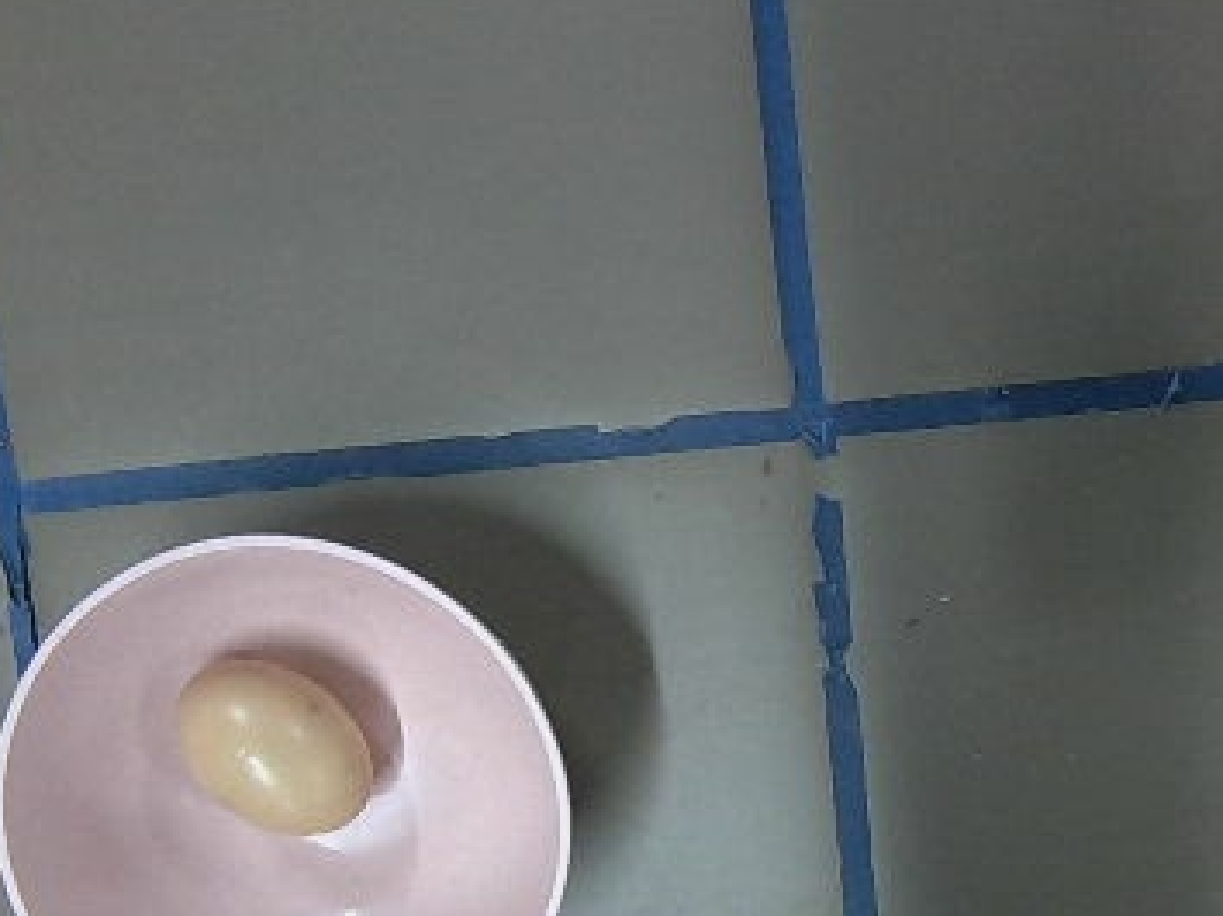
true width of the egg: 5.7 cm
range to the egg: 44.0 cm
